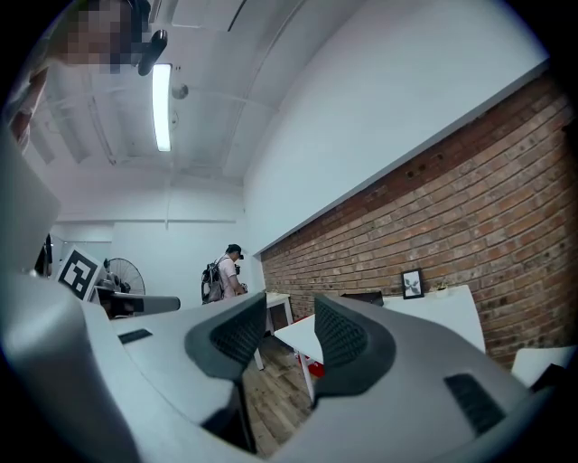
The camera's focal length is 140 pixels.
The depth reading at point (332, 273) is 3 ft.
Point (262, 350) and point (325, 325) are 7 ft apart.
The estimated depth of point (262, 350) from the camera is 5 ft.
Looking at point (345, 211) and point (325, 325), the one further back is point (345, 211).
